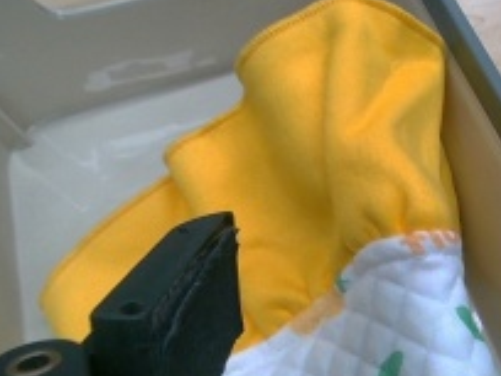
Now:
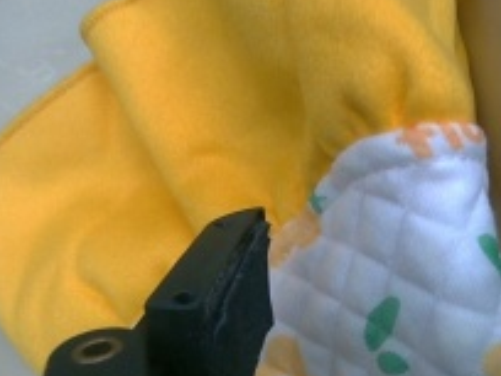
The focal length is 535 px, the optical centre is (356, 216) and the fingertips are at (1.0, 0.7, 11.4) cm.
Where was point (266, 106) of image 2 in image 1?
[301, 213]
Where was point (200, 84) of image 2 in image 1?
[251, 195]
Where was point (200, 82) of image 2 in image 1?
[251, 193]
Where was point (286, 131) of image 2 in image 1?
[316, 230]
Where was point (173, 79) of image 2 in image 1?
[230, 191]
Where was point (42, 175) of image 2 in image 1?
[124, 263]
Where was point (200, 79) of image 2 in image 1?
[251, 191]
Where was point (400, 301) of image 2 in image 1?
[403, 353]
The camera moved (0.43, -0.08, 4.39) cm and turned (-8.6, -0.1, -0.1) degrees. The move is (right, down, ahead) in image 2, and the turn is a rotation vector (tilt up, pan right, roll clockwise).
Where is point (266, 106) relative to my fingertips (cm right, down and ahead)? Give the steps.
Match in image 1: (301, 213)
Lens distortion: small
Corrected for the turn = (301, 213) rotated by (8.6, 0.1, 0.1) degrees = (301, 132)
Shift in x = 301 − 266 = 35 px
Pixels from centre = 301 − 356 = -55 px
Depth = (focal length × move right − pixels from centre × move ahead) / shift = (535 × 0.43 − (-55) × 4.39) / 35 = (230.05 − (-241.45)) / 35 = 471.5 / 35 = 13.5 cm
Right of the camera = (x − centre x) × depth / focal length = (266 − 356) × 13.5 / 535 = -2.3 cm
Down from the camera = (y − centre y) × depth / focal length = (106 − 216) × 13.5 / 535 = -2.8 cm
Offset = (right, down, depth) − fingertips = (-2.3, -2.8, 13.5) − (1.0, 0.7, 11.4) = (-3.3, -3.5, 2.1) cm
If I closed now, would that point be between the fingertips? no
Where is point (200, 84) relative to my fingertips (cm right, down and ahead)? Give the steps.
Match in image 1: (251, 195)
Lens distortion: small
Corrected for the turn = (251, 195) rotated by (8.6, 0.1, 0.1) degrees = (250, 113)
Shift in x = 250 − 200 = 50 px
Pixels from centre = 250 − 356 = -106 px
Depth = (focal length × move right − pixels from centre × move ahead) / shift = (535 × 0.43 − (-106) × 4.39) / 50 = (230.05 − (-465.34)) / 50 = 695.39 / 50 = 13.9 cm
Right of the camera = (x − centre x) × depth / focal length = (200 − 356) × 13.9 / 535 = -4.1 cm
Down from the camera = (y − centre y) × depth / focal length = (84 − 216) × 13.9 / 535 = -3.4 cm
Offset = (right, down, depth) − fingertips = (-4.1, -3.4, 13.9) − (1.0, 0.7, 11.4) = (-5.1, -4.1, 2.5) cm
If I closed now, would that point be between the fingertips? no
